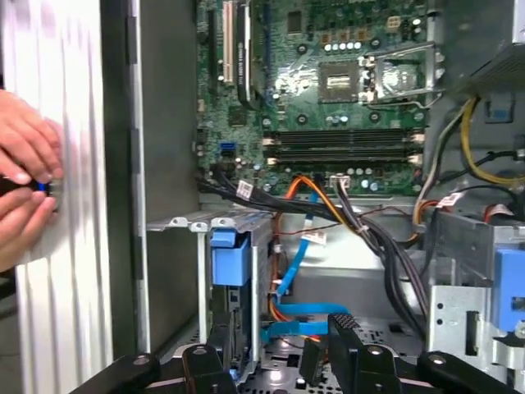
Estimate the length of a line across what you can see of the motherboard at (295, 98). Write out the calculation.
Real size ~ 24.4 cm
Endpoints: (198, 98), (427, 98)
Size in pixels = 427 - 198 = 229 px
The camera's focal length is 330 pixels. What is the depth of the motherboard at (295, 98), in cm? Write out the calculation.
Depth = focal length * real size / size in pixels = 330 * 24.4 / 229 = 35.2 cm
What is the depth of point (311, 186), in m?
0.314
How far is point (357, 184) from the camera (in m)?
0.344
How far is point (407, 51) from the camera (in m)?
0.323
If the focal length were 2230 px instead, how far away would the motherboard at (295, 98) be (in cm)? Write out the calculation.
Depth = focal length * real size / size in pixels = 2230 * 24.4 / 229 = 237.6 cm
